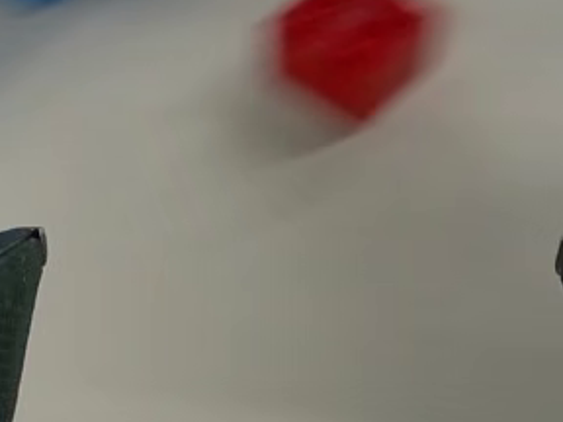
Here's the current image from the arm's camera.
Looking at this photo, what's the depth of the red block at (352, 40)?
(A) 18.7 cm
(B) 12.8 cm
(A) 18.7 cm
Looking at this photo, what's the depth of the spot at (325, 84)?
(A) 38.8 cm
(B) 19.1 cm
(B) 19.1 cm
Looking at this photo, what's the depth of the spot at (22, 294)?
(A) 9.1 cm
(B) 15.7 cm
(A) 9.1 cm
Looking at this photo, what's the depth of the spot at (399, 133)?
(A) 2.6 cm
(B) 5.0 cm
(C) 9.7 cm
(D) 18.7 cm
(D) 18.7 cm
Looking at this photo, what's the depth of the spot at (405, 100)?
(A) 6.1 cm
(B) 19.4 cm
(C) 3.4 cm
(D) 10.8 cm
(B) 19.4 cm
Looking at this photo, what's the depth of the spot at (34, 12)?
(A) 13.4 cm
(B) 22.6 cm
(B) 22.6 cm
